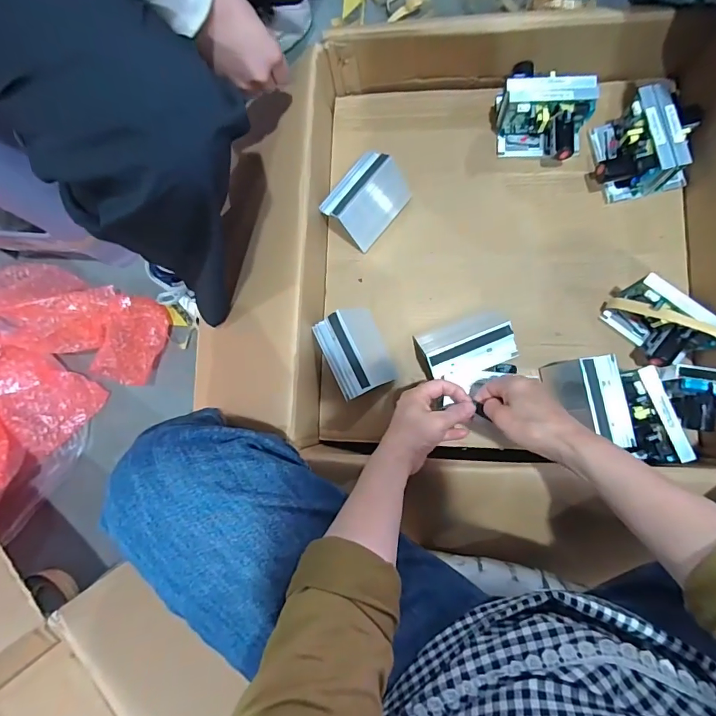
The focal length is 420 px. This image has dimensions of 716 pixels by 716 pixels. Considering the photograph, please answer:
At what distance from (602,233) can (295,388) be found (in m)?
0.48

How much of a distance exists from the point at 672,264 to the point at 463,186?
303 mm

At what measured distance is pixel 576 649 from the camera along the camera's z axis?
0.30m

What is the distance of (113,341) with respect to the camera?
75.8cm

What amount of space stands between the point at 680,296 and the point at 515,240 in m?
0.21

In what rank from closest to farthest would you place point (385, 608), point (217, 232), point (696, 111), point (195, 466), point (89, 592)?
1. point (385, 608)
2. point (195, 466)
3. point (217, 232)
4. point (696, 111)
5. point (89, 592)

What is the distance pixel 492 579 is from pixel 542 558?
0.08 metres

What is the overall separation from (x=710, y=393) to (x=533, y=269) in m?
0.26

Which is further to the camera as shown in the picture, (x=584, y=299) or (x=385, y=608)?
(x=584, y=299)

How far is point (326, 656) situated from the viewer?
26.2 cm

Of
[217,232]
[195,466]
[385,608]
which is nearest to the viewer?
[385,608]

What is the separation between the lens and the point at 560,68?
59.0cm

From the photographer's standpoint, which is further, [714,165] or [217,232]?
[714,165]

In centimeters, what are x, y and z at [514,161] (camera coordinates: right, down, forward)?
(23.2, -29.0, 62.6)

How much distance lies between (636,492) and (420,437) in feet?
0.62

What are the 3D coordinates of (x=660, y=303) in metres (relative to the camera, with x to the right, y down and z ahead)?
(0.367, -0.066, 0.514)

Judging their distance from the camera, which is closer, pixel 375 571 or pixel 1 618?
pixel 375 571

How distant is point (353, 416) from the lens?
603 mm

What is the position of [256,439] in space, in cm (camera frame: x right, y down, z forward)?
(-10.1, 8.1, 42.3)

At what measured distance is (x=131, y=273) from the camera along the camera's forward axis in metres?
0.88

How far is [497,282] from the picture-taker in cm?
61.7

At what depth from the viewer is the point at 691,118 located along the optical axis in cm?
55.8

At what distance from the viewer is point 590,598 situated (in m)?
0.35
